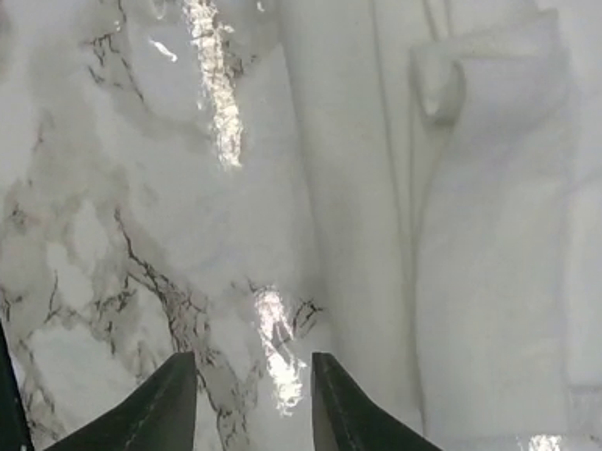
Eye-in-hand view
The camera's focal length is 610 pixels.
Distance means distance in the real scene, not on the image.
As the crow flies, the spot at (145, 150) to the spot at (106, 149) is 0.015 meters.
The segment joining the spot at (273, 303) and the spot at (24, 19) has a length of 0.139 meters.
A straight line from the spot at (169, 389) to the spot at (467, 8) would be 0.151 meters long.
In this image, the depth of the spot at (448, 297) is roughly 0.208 meters.
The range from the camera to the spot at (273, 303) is 0.219 meters.
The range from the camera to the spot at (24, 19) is 0.228 meters.
